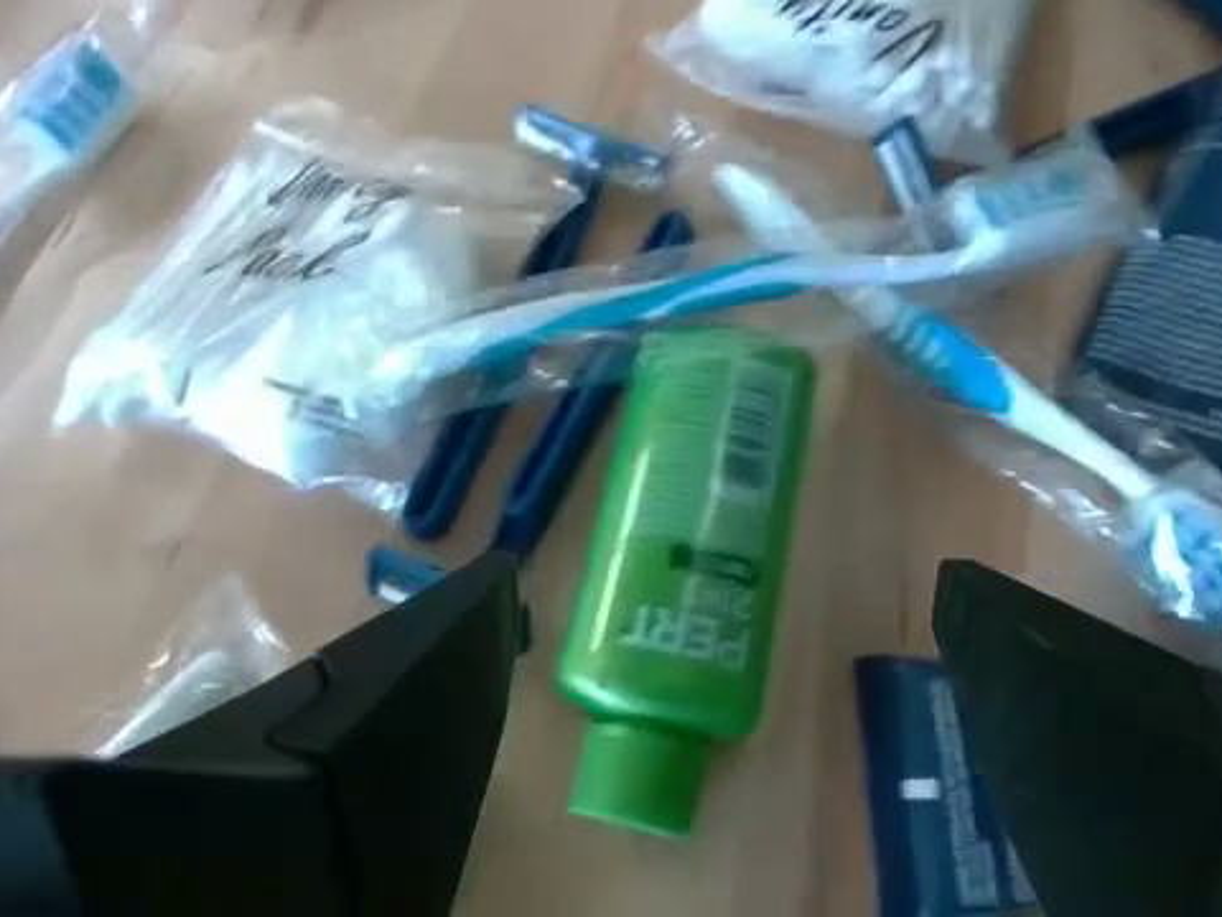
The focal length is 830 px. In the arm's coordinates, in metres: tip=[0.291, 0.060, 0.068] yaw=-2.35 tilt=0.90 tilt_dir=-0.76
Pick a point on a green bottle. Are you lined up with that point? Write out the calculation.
Green bottle: pixel (688, 574)
Going straight down, the gripper lands at: (718, 694)
Error right in the picture: about -0.006 m
Error up in the picture: about 0.020 m
Picture right, in the arm's axes = (cos(yaw), sin(yaw)) = (cos(-2.35), sin(-2.35)) = (-0.703, -0.711)
Picture up, in the arm's axes = (-sin(yaw), cos(yaw)) = (0.711, -0.703)
Move = error right * picture right + error up * picture up = -0.006 * (-0.703, -0.711) + 0.020 * (0.711, -0.703) = (0.018, -0.010) m
Target = tip + move = (0.291, 0.060) + (0.018, -0.010) = (0.309, 0.050) m
Distance to move = sqrt(0.018^2 + (-0.010)^2) = 0.021 m
Lined up (within 0.02 m)? 0.021 >= 0.02, so no
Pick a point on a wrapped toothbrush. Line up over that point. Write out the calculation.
Wrapped toothbrush: pixel (953, 357)
Going straight down, the gripper lands at: (718, 694)
Error right in the picture: about 0.055 m
Error up in the picture: about 0.074 m
Picture right, in the arm's axes = (cos(yaw), sin(yaw)) = (cos(-2.35), sin(-2.35)) = (-0.703, -0.711)
Picture up, in the arm's axes = (-sin(yaw), cos(yaw)) = (0.711, -0.703)
Move = error right * picture right + error up * picture up = 0.055 * (-0.703, -0.711) + 0.074 * (0.711, -0.703) = (0.014, -0.091) m
Target = tip + move = (0.291, 0.060) + (0.014, -0.091) = (0.305, -0.031) m
Distance to move = sqrt(0.014^2 + (-0.091)^2) = 0.092 m
Already lined up (within 0.02 m)? 0.092 >= 0.02, so no
